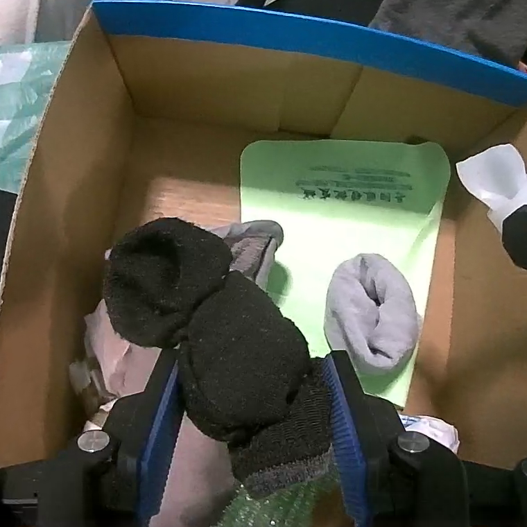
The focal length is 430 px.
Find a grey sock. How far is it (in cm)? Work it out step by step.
Position in the image: (372, 320)
Opposite edges: (370, 372), (376, 254)
Apparent span = √((376 − 370)² + (372 − 254)²) = 118 px
Physical span ≈ 6.2 cm
Depth = focal length × physical span / apparent span = 430 × 6.2 / 118 = 22.6 cm
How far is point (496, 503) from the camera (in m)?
0.062
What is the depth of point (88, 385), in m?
0.198
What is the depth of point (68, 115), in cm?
16.8
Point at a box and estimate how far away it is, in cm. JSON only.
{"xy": [160, 97], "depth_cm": 23.7}
